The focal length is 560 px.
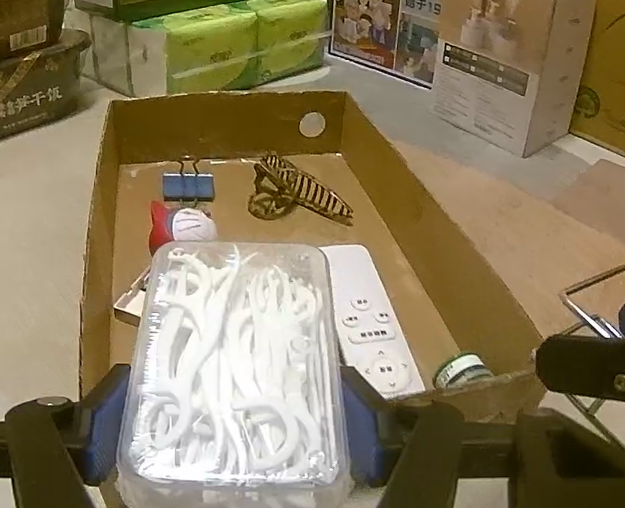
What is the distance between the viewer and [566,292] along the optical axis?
389 millimetres

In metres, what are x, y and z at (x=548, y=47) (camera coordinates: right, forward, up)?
(0.237, 0.493, 0.198)

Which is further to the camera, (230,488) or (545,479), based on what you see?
(230,488)

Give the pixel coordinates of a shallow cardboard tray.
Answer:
[102,246]

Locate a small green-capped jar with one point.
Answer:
(462,370)

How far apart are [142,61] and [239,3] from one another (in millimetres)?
153

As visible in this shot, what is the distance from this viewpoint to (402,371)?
0.298 meters

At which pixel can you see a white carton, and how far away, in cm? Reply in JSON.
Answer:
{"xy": [507, 55], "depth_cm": 52.6}

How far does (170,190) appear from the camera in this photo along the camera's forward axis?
42.8cm

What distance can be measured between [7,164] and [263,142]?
246mm

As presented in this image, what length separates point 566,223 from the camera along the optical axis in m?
0.468

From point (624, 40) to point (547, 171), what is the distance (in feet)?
0.645

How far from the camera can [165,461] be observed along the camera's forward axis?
12.0cm

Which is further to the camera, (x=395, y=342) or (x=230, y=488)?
(x=395, y=342)

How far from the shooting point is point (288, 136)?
0.500 metres

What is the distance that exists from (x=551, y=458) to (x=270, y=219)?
35.8cm

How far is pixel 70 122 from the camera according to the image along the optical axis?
1.806ft

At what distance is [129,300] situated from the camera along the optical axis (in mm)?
333

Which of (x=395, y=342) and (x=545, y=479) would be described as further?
(x=395, y=342)

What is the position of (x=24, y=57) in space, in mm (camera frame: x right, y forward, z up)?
(-289, 492, 202)
